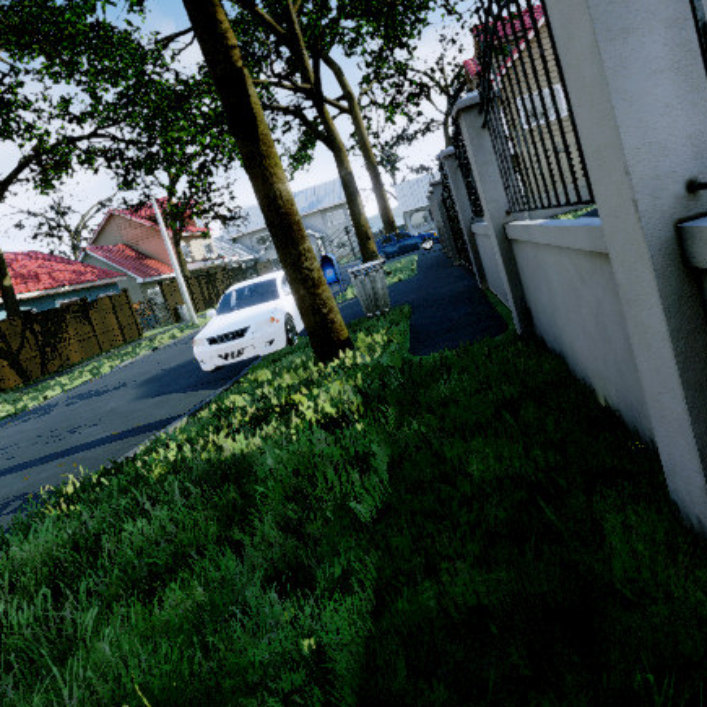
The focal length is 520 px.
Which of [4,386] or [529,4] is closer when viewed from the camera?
[529,4]

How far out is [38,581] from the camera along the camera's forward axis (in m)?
3.29

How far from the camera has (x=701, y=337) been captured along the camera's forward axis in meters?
1.75

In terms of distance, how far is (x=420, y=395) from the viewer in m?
4.45

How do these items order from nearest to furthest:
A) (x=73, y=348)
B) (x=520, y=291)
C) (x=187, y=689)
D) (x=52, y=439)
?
(x=187, y=689) < (x=520, y=291) < (x=52, y=439) < (x=73, y=348)

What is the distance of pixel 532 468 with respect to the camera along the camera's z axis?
117 inches

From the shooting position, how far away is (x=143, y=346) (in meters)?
20.5

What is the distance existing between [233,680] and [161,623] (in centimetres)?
55

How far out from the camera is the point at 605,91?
162 cm

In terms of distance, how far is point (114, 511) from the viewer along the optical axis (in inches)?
161

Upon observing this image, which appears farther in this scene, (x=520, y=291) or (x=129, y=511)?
(x=520, y=291)

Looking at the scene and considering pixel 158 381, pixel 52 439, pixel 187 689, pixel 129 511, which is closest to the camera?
pixel 187 689

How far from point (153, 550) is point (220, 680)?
4.49ft

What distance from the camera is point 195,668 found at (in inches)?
79.3

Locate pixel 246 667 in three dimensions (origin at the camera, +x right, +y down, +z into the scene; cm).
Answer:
(-39, 114, 207)

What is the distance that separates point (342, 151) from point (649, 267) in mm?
17283

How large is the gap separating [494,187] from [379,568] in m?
3.90

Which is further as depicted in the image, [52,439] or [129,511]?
[52,439]

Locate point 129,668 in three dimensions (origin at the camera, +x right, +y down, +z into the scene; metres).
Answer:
(-0.85, 1.18, 2.13)

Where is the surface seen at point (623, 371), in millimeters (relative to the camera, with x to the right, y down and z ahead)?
(1458, 82, 2819)

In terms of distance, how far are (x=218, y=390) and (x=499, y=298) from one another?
14.5 feet

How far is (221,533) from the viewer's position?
3.21m

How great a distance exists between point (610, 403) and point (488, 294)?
518 centimetres
